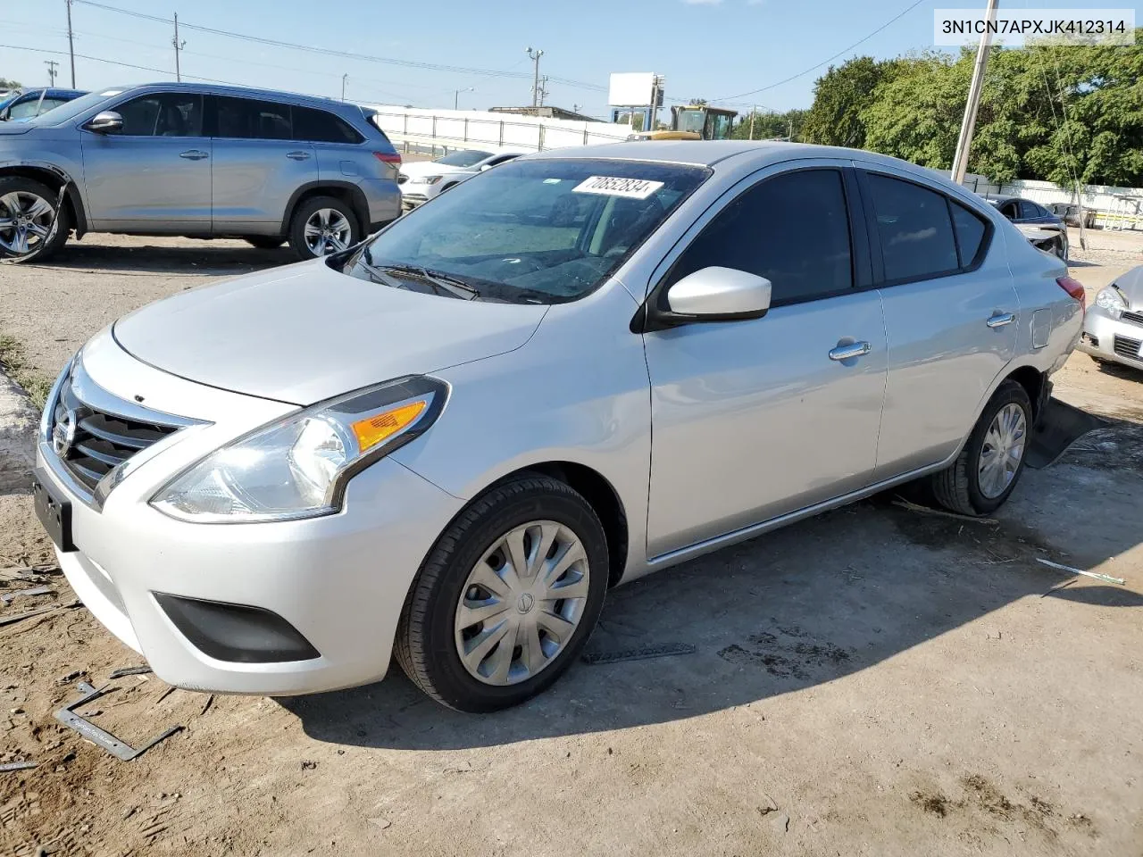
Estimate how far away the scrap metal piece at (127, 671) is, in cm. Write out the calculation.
Edge pixels: (108, 676), (151, 668)
Physical size ≈ 13.6 cm
Size in the image = sqrt((151 - 108)^2 + (676 - 668)^2) = 44 px
Focal length ≈ 960 px
Depth = focal length * physical size / size in the image = 960 * 13.6 / 44 = 296.7 cm
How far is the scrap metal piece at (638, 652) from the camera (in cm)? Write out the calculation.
Edge pixels: (582, 659), (695, 648)
Physical size ≈ 39.3 cm
Size in the image = sqrt((695 - 582)^2 + (659 - 648)^2) = 114 px
Depth = focal length * physical size / size in the image = 960 * 39.3 / 114 = 330.9 cm
